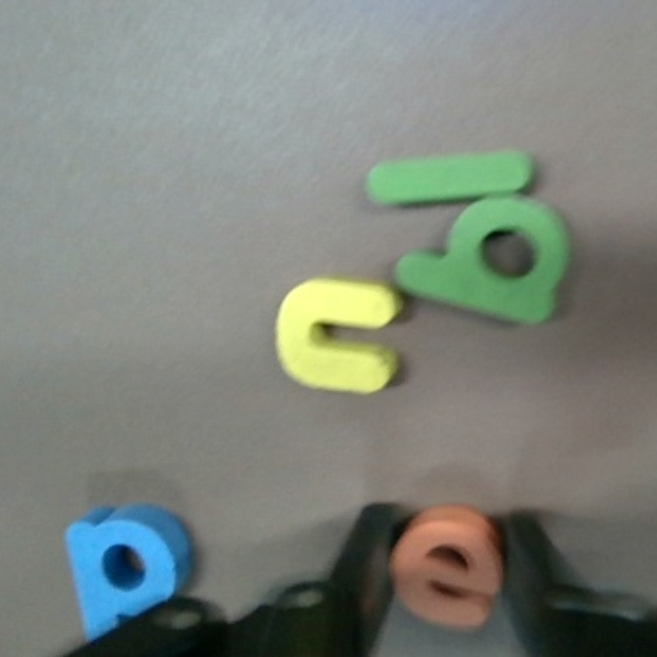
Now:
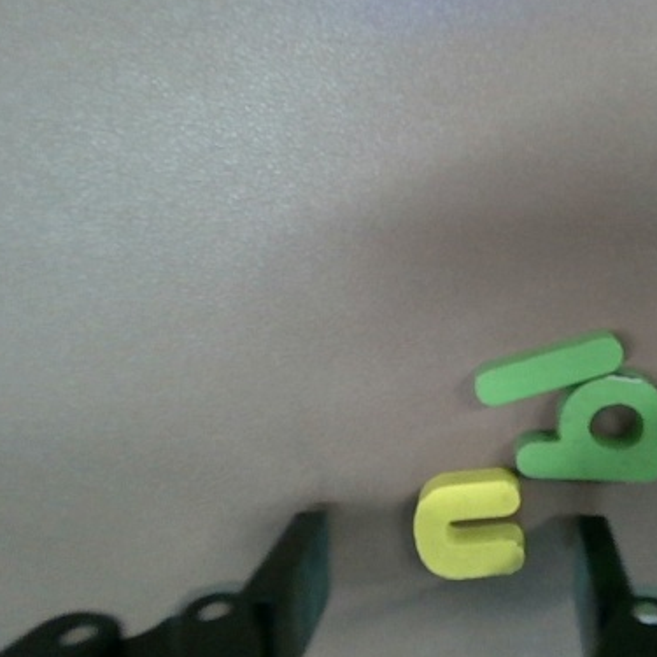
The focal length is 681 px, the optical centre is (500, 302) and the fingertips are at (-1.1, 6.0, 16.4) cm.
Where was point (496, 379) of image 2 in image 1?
[391, 174]
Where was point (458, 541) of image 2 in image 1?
[320, 346]
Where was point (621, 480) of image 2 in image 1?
[505, 316]
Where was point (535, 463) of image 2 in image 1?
[416, 276]
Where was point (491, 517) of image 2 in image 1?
[358, 327]
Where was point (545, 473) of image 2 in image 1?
[426, 291]
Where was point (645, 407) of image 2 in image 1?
[544, 237]
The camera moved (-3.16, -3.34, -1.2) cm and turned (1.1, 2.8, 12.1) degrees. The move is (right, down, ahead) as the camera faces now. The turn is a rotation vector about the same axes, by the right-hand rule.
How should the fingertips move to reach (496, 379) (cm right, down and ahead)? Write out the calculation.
Same point in image 1: (391, 174)
Lens distortion: small
Corrected for the turn = (391, 174) rotated by (-1.1, -2.8, -12.1) degrees = (334, 216)
Disparity in y = 216 − 379 = -163 px
Pixels from centre = 216 − 302 = -86 px
Depth = (focal length × move down − pixels from centre × move ahead) / disparity = (681 × (-3.34) − (-86) × (-1.2)) / (-163) = (-2274.54 − 103.2) / (-163) = -2377.74 / (-163) = 14.6 cm
Right of the camera = (x − centre x) × depth / focal length = (496 − 500) × 14.6 / 681 = -0.1 cm
Down from the camera = (y − centre y) × depth / focal length = (379 − 302) × 14.6 / 681 = 1.7 cm
Offset = (right, down, depth) − fingertips = (-0.1, 1.7, 14.6) − (-1.1, 6.0, 16.4) = (1.0, -4.3, -1.8) cm
Would closing now pinch that exact spot? no
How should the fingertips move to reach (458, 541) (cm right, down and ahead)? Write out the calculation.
Same point in image 1: (320, 346)
Lens distortion: small
Corrected for the turn = (320, 346) rotated by (-1.1, -2.8, -12.1) degrees = (299, 401)
Disparity in x = 299 − 458 = -159 px
Pixels from centre = 299 − 500 = -201 px
Depth = (focal length × move right − pixels from centre × move ahead) / disparity = (681 × (-3.16) − (-201) × (-1.2)) / (-159) = (-2151.96 − 241.2) / (-159) = -2393.16 / (-159) = 15.1 cm
Right of the camera = (x − centre x) × depth / focal length = (458 − 500) × 15.1 / 681 = -0.9 cm
Down from the camera = (y − centre y) × depth / focal length = (541 − 302) × 15.1 / 681 = 5.3 cm
Offset = (right, down, depth) − fingertips = (-0.9, 5.3, 15.1) − (-1.1, 6.0, 16.4) = (0.2, -0.7, -1.3) cm
Would closing now pinch that exact spot? yes
